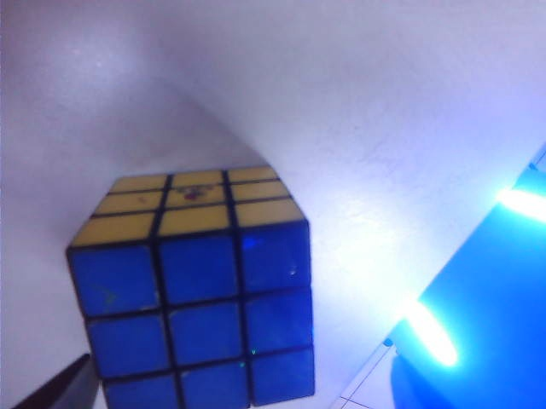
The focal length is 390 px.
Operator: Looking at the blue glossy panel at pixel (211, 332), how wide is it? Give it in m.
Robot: 0.017 m
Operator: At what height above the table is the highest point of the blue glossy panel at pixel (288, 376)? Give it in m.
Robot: 0.056 m
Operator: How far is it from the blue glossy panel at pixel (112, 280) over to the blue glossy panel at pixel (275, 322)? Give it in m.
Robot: 0.043 m
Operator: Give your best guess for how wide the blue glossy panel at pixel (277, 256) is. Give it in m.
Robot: 0.017 m
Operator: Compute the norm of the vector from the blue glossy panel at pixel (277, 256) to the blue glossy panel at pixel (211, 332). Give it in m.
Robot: 0.027 m
